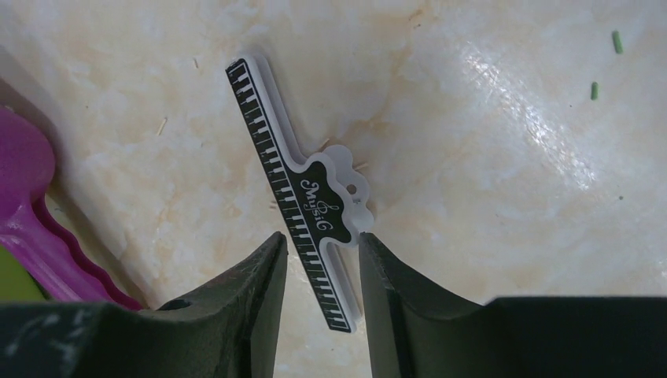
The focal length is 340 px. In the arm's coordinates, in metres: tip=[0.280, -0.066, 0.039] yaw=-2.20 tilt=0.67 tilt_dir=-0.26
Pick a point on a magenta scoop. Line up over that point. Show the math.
Magenta scoop: at (35, 239)
Going straight down, the gripper lands at: (330, 231)
Offset right in the image ≈ -0.164 m
Offset up in the image ≈ -0.016 m
Image right, in the arm's axes = (cos(yaw), sin(yaw)) = (cos(-2.20), sin(-2.20)) = (-0.589, -0.808)
Image up, in the arm's axes = (-sin(yaw), cos(yaw)) = (0.808, -0.589)
Move = offset right × image right + offset up × image up = -0.164 × (-0.589, -0.808) + (-0.016) × (0.808, -0.589) = (0.084, 0.142) m
Target = tip + move = (0.280, -0.066) + (0.084, 0.142) = (0.364, 0.076) m
Distance to move = √(0.084² + 0.142²) = 0.165 m
Already lined up (within 0.02 m)? 0.165 ≥ 0.02, so no
